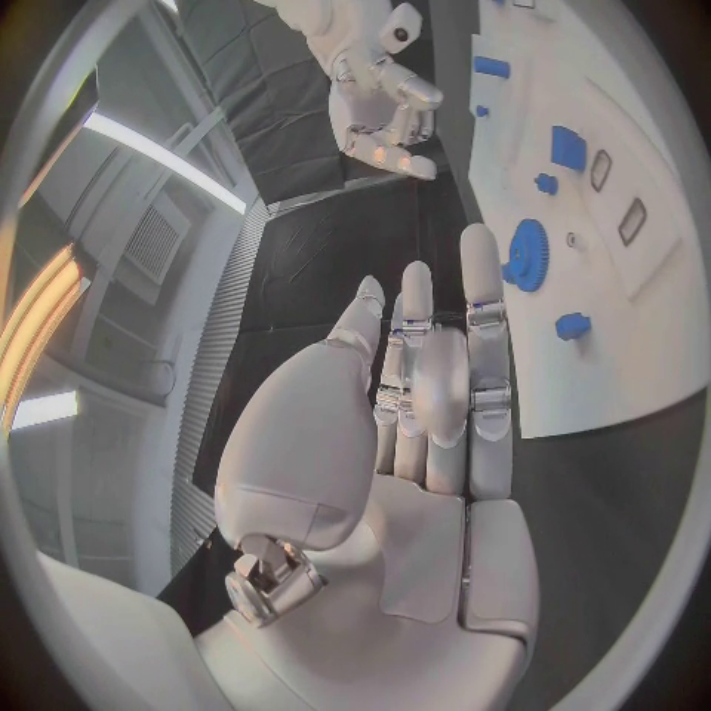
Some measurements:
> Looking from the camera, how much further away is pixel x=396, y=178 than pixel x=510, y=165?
873 millimetres
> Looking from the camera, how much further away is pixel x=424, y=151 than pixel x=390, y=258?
170 millimetres
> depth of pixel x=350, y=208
1055 millimetres
